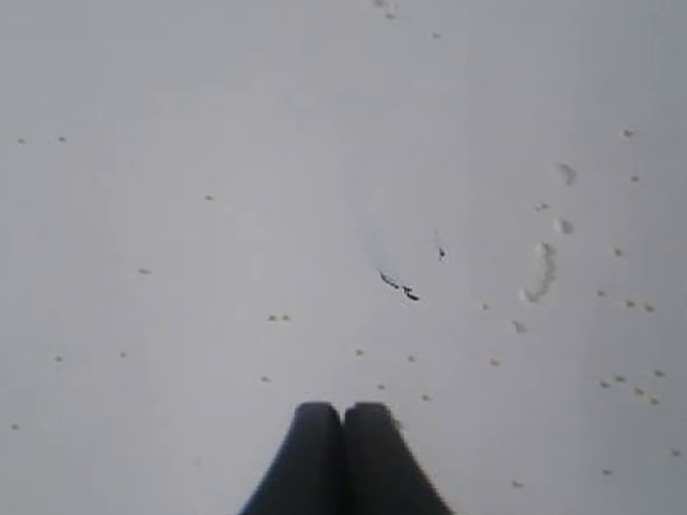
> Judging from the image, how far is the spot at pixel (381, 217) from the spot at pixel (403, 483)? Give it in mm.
Around 172 millimeters.
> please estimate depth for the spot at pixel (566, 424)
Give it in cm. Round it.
Its depth is about 25 centimeters.
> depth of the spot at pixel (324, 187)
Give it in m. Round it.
Roughly 0.26 meters.
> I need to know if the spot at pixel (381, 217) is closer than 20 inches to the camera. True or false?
true
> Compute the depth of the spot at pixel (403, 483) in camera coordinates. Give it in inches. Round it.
It's 4 inches away.
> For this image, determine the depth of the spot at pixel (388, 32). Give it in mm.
260 millimeters.
